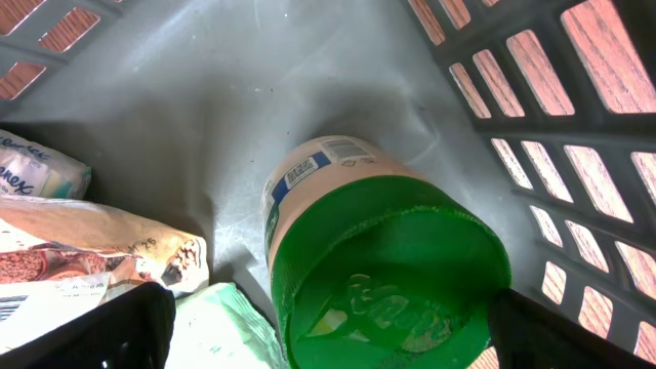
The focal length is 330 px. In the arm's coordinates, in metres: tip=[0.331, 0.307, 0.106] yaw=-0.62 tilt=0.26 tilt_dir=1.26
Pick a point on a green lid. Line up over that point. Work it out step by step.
Green lid: pixel (391, 275)
Spot straight below the gripper: (325, 303)
Error right in the picture ≈ 0.017 m
Error up in the picture ≈ 0.014 m
Picture right, in the arm's axes = (cos(yaw), sin(yaw)) = (cos(-0.62), sin(-0.62)) = (0.814, -0.581)
Picture up, in the arm's axes = (-sin(yaw), cos(yaw)) = (0.581, 0.814)
Move = error right × picture right + error up × picture up = 0.017 × (0.814, -0.581) + 0.014 × (0.581, 0.814) = (0.022, 0.002) m
New position = tip + move = (0.331, 0.307) + (0.022, 0.002) = (0.353, 0.309) m
Distance to move = √(0.022² + 0.002²) = 0.022 m
Already lined up (within 0.02 m)? 0.022 ≥ 0.02, so no
